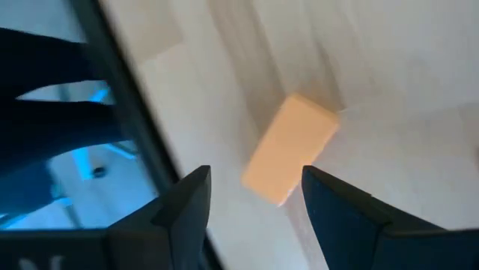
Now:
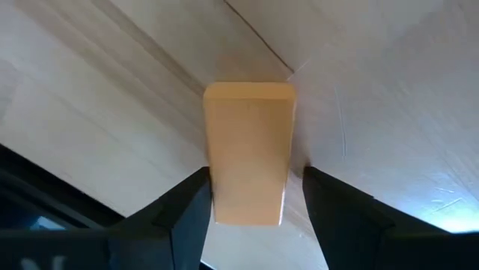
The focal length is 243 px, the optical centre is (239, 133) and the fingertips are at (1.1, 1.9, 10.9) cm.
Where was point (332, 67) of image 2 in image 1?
[370, 117]
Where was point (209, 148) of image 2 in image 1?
[266, 133]
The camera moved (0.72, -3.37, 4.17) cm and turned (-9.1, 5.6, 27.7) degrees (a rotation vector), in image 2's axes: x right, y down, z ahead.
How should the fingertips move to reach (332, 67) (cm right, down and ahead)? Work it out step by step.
Same point in image 1: (370, 117)
Lens distortion: small
With the camera's turn undone = (370, 117) rotated by (9.1, -5.6, -27.7) degrees = (315, 26)
Parallax in y = 26 − 67 = -41 px
Pixels from centre = 26 − 133 = -107 px
Depth = (focal length × move down − pixels from centre × move ahead) ÷ parallax = (243 × (-3.37) − (-107) × 4.17) ÷ (-41) = (-818.91 − (-446.19)) ÷ (-41) = -372.72 ÷ (-41) = 9.1 cm
Right of the camera = (x − centre x) × depth ÷ focal length = (332 − 239) × 9.1 ÷ 243 = 3.5 cm
Down from the camera = (y − centre y) × depth ÷ focal length = (67 − 133) × 9.1 ÷ 243 = -2.5 cm
Offset = (right, down, depth) − fingertips = (3.5, -2.5, 9.1) − (1.1, 1.9, 10.9) = (2.4, -4.4, -1.8) cm
Would closing now pinch that exact spot? no
